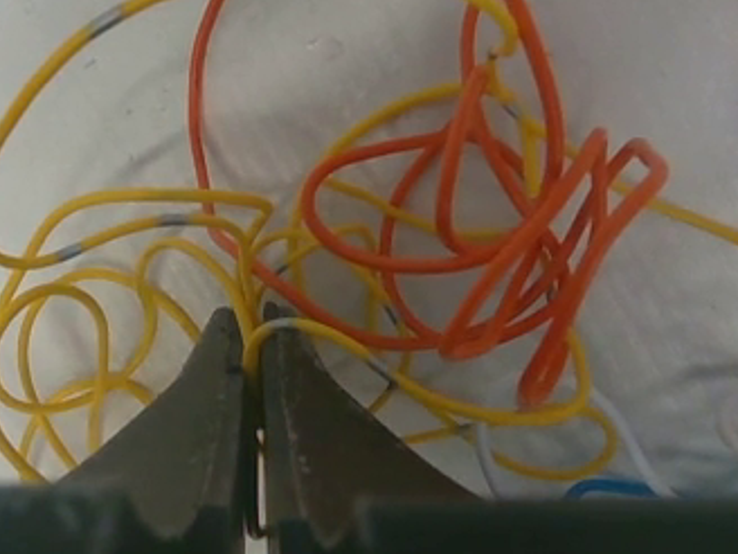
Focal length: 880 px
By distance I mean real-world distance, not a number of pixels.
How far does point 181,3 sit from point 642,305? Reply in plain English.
Measured in 3D, the distance from point 642,305 to point 181,3 is 10.2 cm.

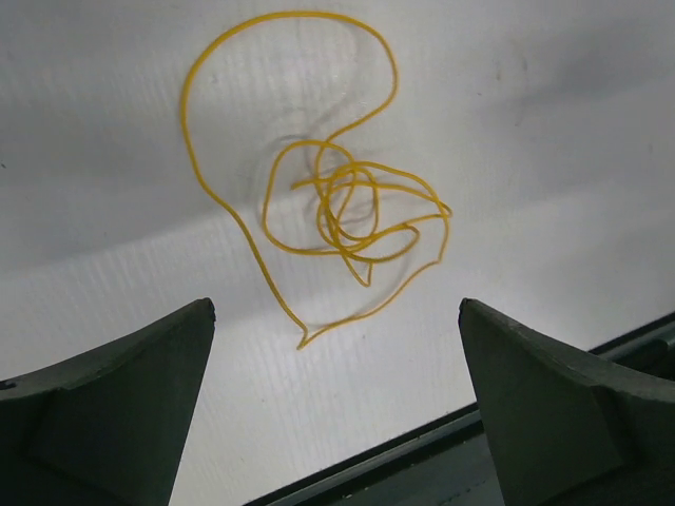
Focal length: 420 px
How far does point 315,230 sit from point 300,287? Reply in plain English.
Measured in 3D, the distance from point 300,287 to point 315,230 is 3.2 cm.

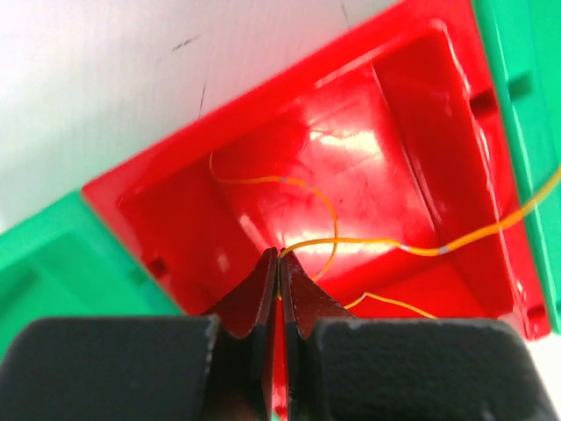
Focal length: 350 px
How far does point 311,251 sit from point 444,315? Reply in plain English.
Measured in 3D, the distance from point 444,315 to point 311,251 is 8.1 cm.

